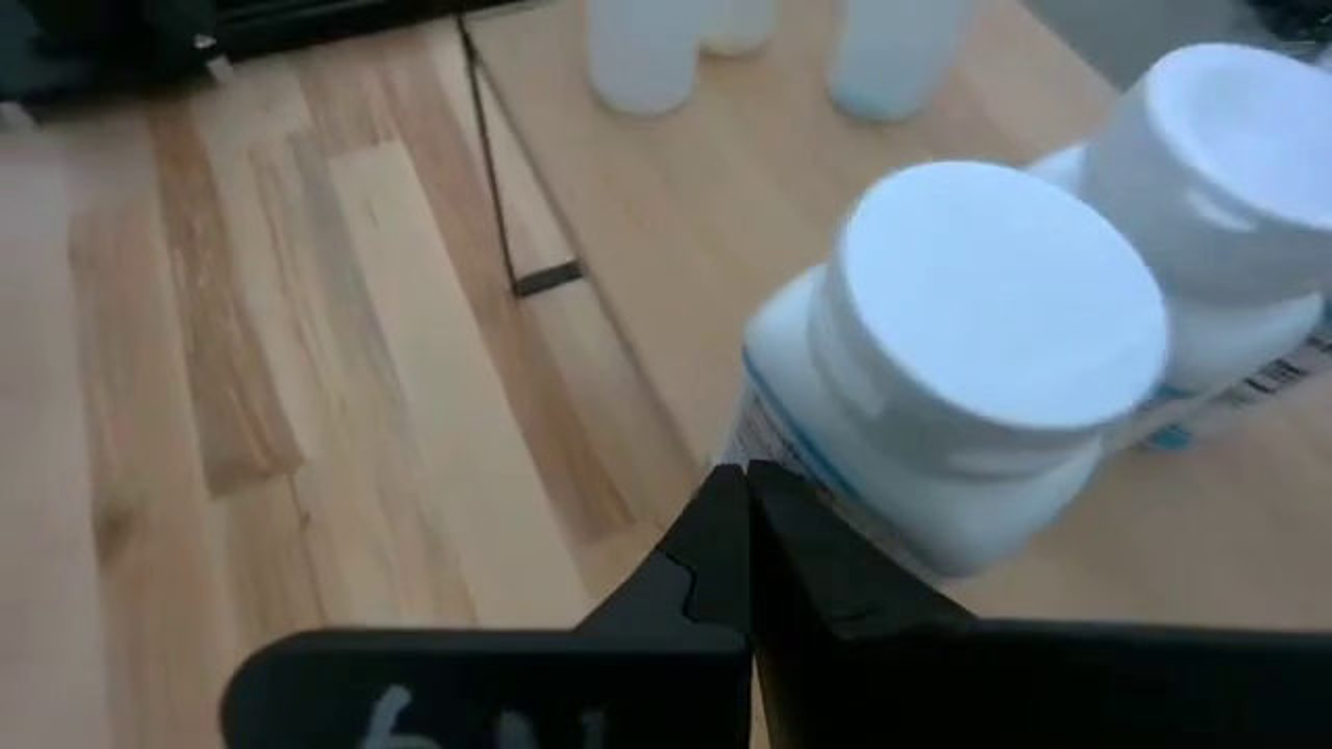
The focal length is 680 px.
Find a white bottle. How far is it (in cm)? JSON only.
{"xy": [900, 40], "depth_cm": 19.5}
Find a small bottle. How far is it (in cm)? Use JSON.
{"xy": [646, 32], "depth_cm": 18.7}
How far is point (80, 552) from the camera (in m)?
0.275
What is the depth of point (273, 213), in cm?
36.9
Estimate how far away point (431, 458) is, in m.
0.306
